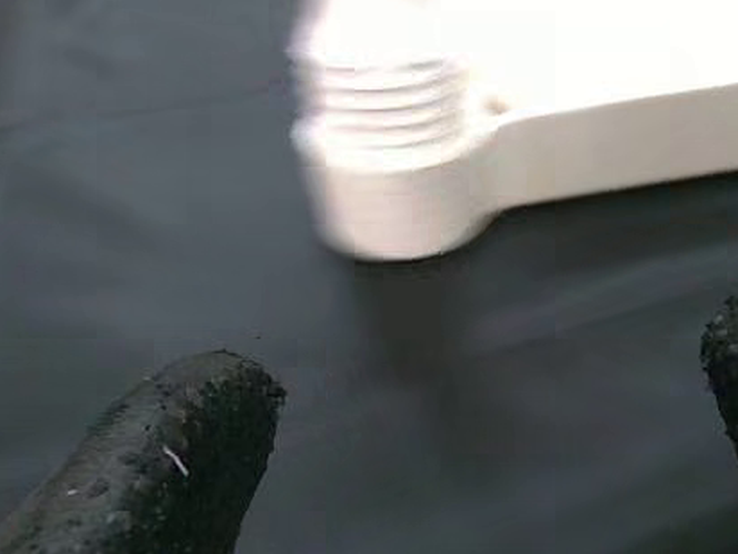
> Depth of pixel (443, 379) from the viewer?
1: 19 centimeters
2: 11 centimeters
1: 19 centimeters
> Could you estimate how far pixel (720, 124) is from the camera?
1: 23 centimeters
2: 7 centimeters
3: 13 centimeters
1: 23 centimeters
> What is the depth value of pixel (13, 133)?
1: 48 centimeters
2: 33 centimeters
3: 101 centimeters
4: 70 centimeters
2: 33 centimeters
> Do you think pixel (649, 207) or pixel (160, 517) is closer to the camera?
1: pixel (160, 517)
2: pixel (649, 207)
1: pixel (160, 517)
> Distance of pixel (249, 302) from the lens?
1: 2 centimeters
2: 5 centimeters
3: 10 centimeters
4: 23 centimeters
4: 23 centimeters
